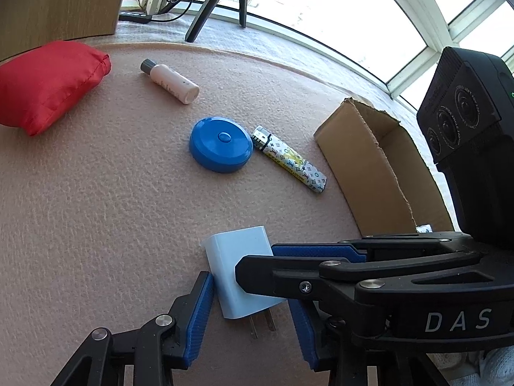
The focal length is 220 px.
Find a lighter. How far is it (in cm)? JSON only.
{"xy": [266, 142], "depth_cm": 18.4}
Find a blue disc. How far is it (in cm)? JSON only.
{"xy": [220, 144], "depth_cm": 15.6}
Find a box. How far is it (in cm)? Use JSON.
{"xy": [389, 188], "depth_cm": 16.7}
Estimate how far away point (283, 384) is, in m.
0.12
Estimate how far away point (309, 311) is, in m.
0.08
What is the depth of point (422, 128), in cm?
11.0
